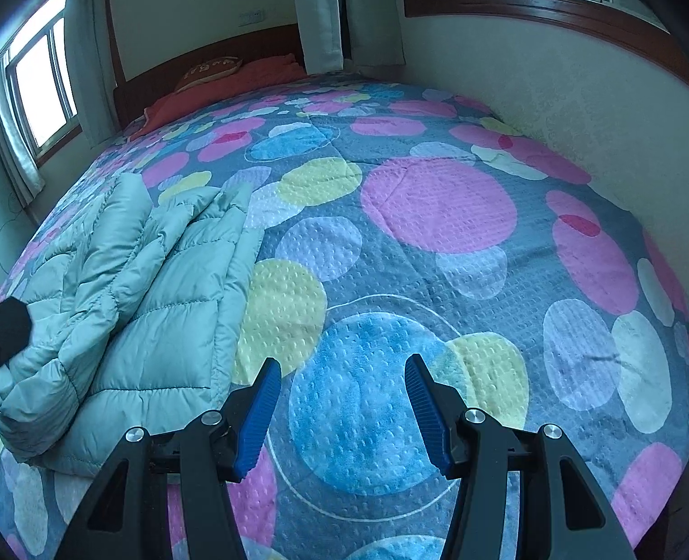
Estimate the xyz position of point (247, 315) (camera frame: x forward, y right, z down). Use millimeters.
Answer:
(197, -72, 26)

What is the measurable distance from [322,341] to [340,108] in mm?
579

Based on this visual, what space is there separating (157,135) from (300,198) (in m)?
0.999

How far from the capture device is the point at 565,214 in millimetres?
235

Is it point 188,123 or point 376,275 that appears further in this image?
point 188,123

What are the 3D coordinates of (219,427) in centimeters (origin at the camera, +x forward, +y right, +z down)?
(6.6, -3.6, 4.2)

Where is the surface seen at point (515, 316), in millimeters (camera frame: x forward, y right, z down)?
(173, 124, 25)

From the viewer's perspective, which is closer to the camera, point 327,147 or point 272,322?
point 272,322

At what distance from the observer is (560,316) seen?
0.545 ft

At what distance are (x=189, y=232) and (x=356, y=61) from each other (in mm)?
880

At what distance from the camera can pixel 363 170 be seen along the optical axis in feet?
1.027

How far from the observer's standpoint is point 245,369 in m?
0.172

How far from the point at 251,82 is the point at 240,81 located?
59 mm

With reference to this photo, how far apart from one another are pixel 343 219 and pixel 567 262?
0.217 meters

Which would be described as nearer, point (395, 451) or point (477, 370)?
point (395, 451)

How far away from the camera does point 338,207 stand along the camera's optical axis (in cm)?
27.0

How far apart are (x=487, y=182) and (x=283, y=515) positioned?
357mm

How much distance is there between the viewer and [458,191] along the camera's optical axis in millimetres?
269

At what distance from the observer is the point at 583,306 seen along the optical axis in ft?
0.550

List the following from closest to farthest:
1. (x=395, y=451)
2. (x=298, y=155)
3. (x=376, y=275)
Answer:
(x=395, y=451) < (x=376, y=275) < (x=298, y=155)

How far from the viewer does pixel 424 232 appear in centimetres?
23.2

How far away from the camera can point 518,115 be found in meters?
0.421

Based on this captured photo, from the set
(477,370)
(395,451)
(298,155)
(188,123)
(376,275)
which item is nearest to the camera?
(395,451)
